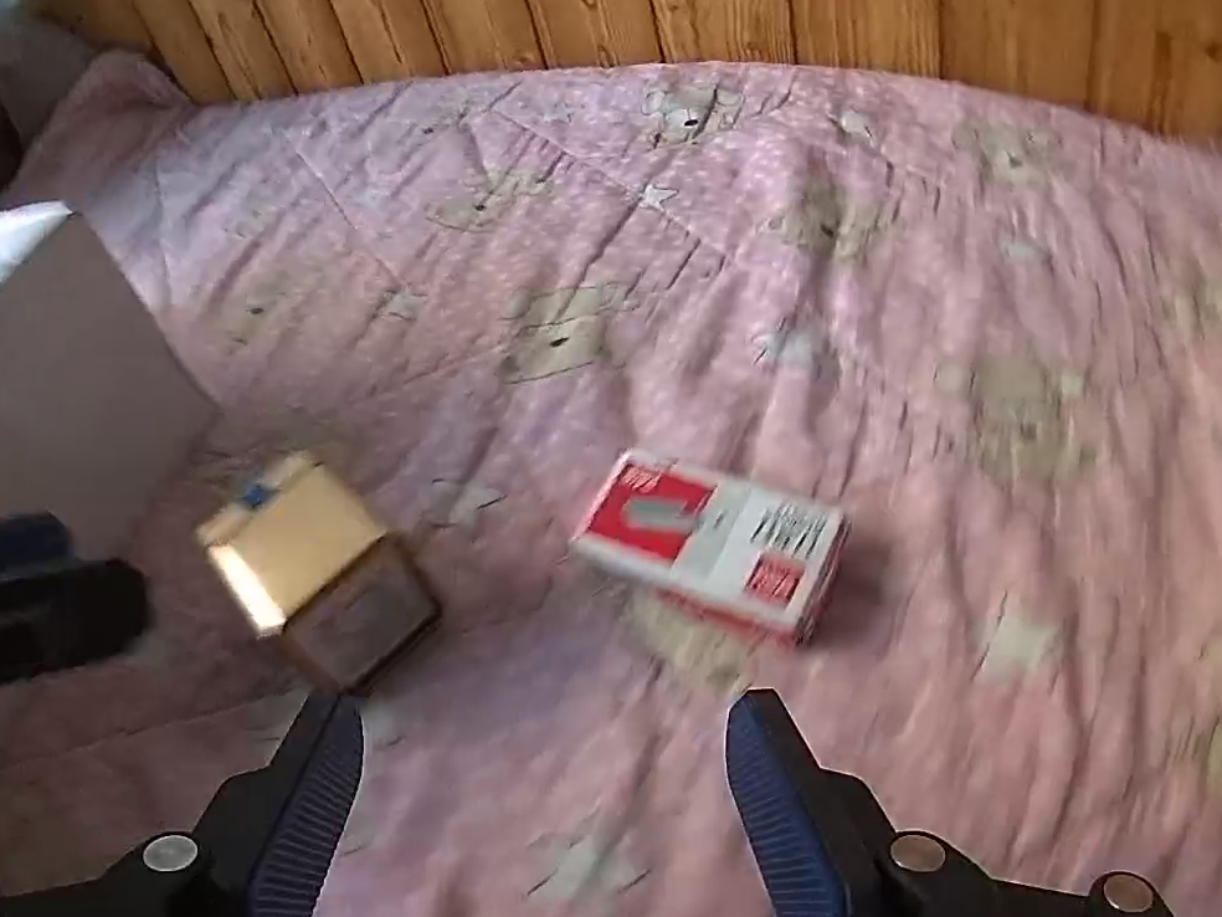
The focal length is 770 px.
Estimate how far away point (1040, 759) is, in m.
0.157
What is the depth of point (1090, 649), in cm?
16.9
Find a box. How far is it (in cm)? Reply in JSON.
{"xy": [732, 551], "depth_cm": 20.2}
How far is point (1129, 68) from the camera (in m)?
0.278
